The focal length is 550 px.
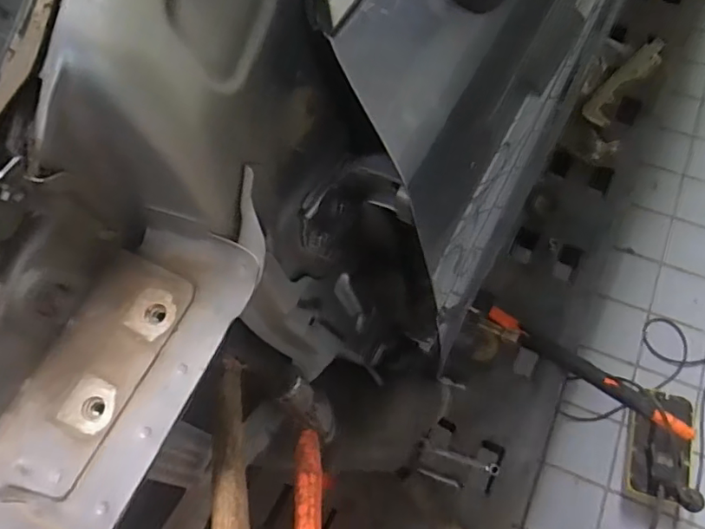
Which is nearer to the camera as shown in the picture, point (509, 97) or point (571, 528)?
point (509, 97)

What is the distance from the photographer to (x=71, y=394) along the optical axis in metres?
0.331

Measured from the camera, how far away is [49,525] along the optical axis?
308mm

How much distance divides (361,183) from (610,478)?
1696mm

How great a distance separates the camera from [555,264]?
4.752 feet

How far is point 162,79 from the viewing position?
0.282 m

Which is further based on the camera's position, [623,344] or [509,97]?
[623,344]

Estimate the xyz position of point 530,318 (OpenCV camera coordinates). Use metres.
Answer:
(0.498, 0.152, 1.494)

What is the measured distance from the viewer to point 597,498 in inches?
66.66

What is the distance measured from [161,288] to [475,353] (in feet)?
3.594

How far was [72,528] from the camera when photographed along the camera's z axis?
1.002 ft

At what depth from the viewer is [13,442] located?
32.7 cm

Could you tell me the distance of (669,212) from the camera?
198.7 cm

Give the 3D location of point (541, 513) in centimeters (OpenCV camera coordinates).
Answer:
(61.4, 80.9, 172.9)

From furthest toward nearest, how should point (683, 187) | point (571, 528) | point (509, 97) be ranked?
point (683, 187) > point (571, 528) > point (509, 97)

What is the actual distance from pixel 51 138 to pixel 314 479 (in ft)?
1.033

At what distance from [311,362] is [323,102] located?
26.6 cm

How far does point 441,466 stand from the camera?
4.171 feet

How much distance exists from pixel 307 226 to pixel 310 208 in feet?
0.051

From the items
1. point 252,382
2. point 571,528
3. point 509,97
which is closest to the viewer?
point 252,382

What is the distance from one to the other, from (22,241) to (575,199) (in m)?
1.381

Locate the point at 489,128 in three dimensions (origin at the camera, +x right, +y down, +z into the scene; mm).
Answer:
(148, -146, 578)

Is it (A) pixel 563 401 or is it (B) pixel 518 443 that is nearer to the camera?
(B) pixel 518 443
